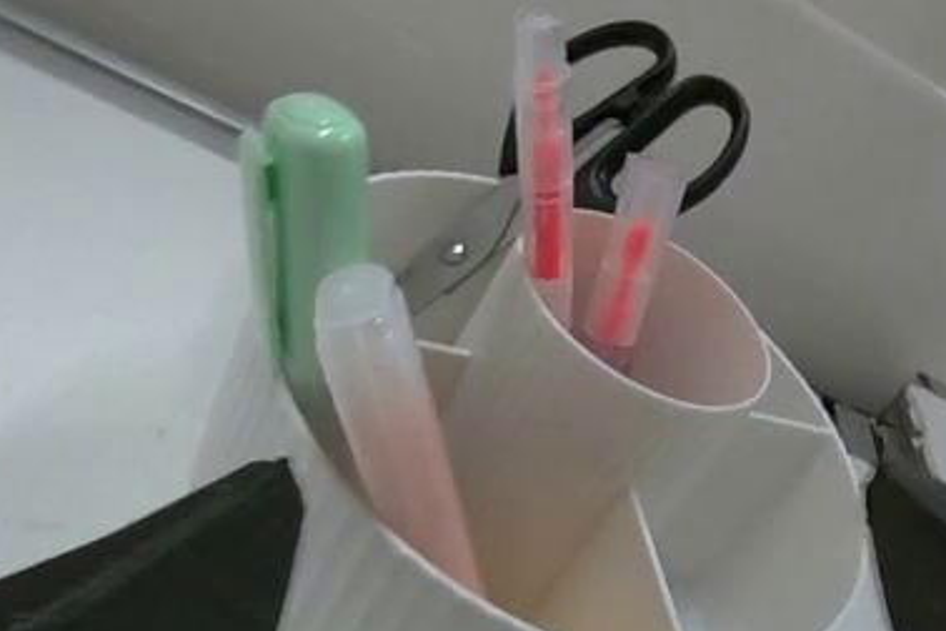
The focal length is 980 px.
Operator: tcp to the mint-green marker at <304, 159> along the approach axis, how far
(Unit: centimetres) Number only.
Robot: 3.9
Operator: The mint-green marker at <304, 159> sideways from the fingers: how far? (Unit: centimetres) Number only. Positive means left.
Robot: 4.3
